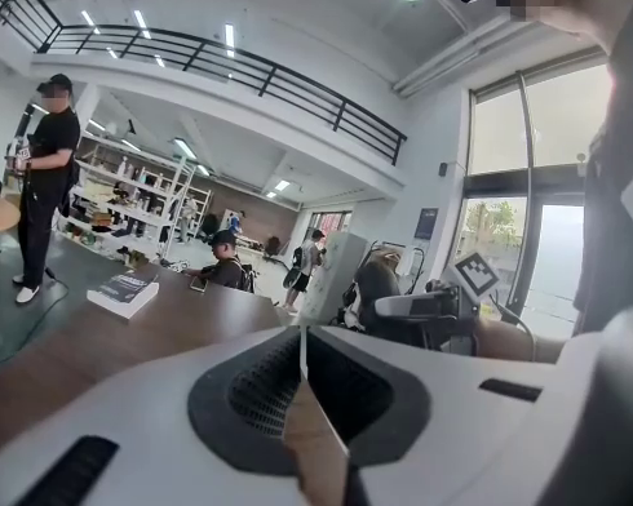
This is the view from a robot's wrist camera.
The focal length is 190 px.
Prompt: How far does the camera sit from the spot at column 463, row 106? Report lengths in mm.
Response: 2194mm

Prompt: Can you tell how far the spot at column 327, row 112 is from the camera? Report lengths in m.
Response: 2.643m

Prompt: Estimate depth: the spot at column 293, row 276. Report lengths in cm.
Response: 385.5cm

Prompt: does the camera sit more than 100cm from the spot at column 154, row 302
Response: no

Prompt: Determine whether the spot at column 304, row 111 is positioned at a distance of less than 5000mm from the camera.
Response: yes

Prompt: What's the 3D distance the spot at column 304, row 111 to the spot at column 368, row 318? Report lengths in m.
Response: 3.194m

